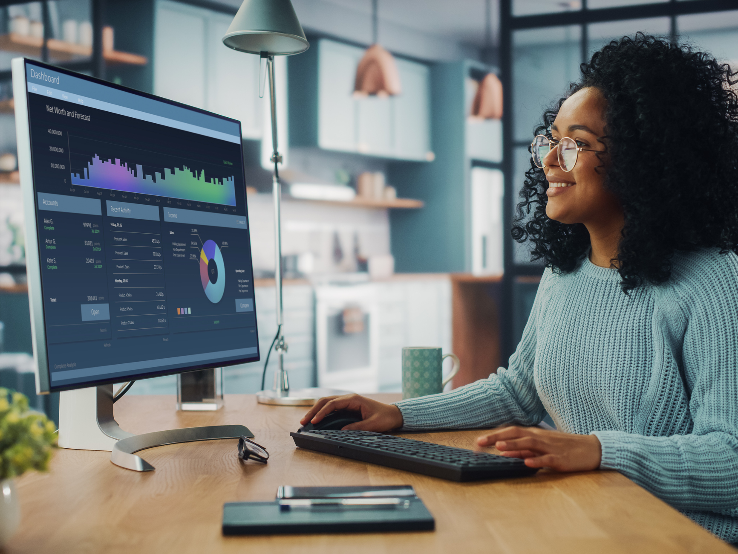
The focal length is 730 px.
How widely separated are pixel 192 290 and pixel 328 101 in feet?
16.0

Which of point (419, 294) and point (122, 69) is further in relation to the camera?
point (419, 294)

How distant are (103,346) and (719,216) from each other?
3.10 ft

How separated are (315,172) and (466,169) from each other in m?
1.49

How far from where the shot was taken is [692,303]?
1.07 meters

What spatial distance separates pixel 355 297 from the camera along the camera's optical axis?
540 cm

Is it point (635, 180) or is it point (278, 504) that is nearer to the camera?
point (278, 504)

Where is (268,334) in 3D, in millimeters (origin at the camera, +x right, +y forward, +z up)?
(-661, 4738, -375)

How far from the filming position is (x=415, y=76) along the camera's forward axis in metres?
6.70

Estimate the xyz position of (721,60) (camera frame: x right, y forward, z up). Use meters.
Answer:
(1.48, 3.15, 0.91)

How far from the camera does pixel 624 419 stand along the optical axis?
112cm

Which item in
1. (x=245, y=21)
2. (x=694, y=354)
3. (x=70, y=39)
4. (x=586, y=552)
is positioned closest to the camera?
(x=586, y=552)

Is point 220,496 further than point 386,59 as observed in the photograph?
No

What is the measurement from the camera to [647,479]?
92cm

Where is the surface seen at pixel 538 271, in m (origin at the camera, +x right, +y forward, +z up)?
(0.81, 3.51, 0.03)

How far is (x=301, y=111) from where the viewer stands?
18.6 feet

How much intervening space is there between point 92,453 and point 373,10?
580cm

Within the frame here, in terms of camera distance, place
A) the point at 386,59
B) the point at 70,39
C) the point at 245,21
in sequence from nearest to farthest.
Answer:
the point at 245,21, the point at 70,39, the point at 386,59

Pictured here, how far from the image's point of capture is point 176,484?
32.8 inches

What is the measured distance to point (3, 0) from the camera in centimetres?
383

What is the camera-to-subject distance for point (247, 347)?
3.98 feet

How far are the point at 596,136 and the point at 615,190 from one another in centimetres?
10

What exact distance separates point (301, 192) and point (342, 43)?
1380 millimetres
